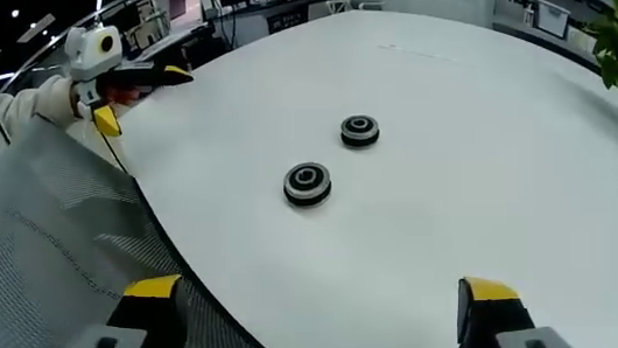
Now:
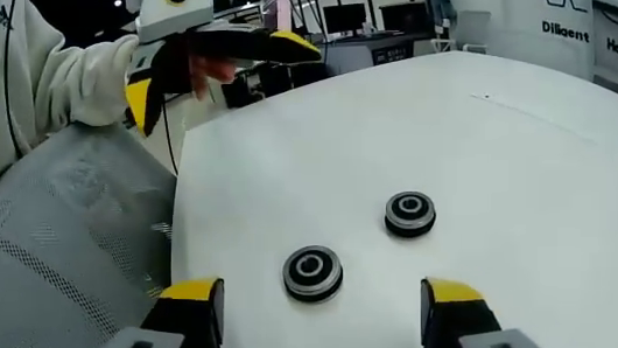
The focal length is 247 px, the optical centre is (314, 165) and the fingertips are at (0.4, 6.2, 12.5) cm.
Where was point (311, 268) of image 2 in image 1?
[307, 177]
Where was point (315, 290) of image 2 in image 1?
[313, 193]
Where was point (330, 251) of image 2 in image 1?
[318, 165]
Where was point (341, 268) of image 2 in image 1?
[328, 174]
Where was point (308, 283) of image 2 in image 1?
[306, 188]
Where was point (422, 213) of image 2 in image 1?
[369, 127]
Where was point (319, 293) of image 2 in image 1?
[317, 196]
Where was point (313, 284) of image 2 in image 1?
[310, 189]
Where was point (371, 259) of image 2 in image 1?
[341, 166]
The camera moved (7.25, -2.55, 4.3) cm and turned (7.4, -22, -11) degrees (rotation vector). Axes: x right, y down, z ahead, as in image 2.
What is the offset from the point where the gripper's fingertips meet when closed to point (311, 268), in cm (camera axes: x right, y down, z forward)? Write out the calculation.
Match in image 1: (307, 177)
Lens distortion: small
With the camera's turn undone = (307, 177) rotated by (-7.4, 22, 11) degrees = (400, 219)
Shift in x = 400 − 311 = 89 px
Pixels from centre = 400 − 314 = 86 px
Depth = (focal length × move right − pixels from centre × move ahead) / shift = (247 × 7.25 − 86 × 4.3) / 89 = (1790.75 − 369.8) / 89 = 1420.95 / 89 = 16.0 cm
Right of the camera ≈ -0.1 cm
Down from the camera ≈ 7.0 cm
Offset = (right, down, depth) − fingertips = (-0.1, 7.0, 16.0) − (0.4, 6.2, 12.5) = (-0.5, 0.8, 3.5) cm
Is that point where the fingertips would close? no
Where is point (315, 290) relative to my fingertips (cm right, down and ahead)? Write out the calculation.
Match in image 1: (313, 193)
Lens distortion: small
With the camera's turn undone = (313, 193) rotated by (-7.4, 22, 11) degrees = (404, 238)
Shift in x = 404 − 315 = 89 px
Pixels from centre = 404 − 314 = 90 px
Depth = (focal length × move right − pixels from centre × move ahead) / shift = (247 × 7.25 − 90 × 4.3) / 89 = (1790.75 − 387) / 89 = 1403.75 / 89 = 15.8 cm
Right of the camera ≈ 0.1 cm
Down from the camera ≈ 8.8 cm
Offset = (right, down, depth) − fingertips = (0.1, 8.8, 15.8) − (0.4, 6.2, 12.5) = (-0.3, 2.6, 3.3) cm
Is that point where the fingertips would close? no
